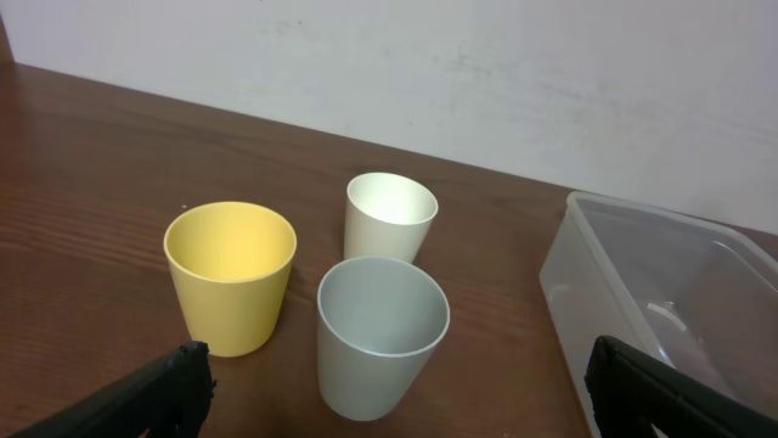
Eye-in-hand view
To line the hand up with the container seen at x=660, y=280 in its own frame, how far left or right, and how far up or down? 11.1 in to the right, then 6.5 in down.
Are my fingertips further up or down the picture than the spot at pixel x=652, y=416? Up.
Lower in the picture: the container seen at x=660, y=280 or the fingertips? The fingertips.
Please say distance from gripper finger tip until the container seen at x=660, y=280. Approximately 16.7 in.
